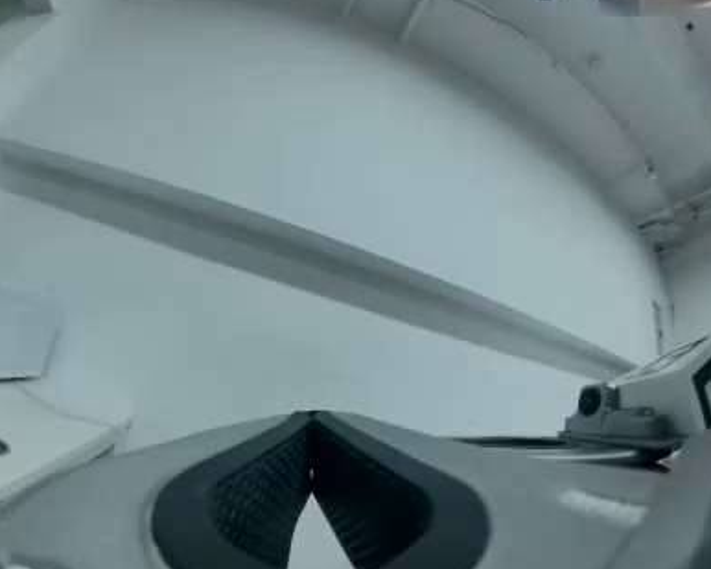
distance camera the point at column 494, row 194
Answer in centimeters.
134.9 cm or so.
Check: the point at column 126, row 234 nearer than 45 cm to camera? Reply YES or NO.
NO
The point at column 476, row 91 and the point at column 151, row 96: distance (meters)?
Close to 1.935 m.
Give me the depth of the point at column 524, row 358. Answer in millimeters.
The depth is 1323 mm.
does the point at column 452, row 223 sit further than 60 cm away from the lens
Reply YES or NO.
YES
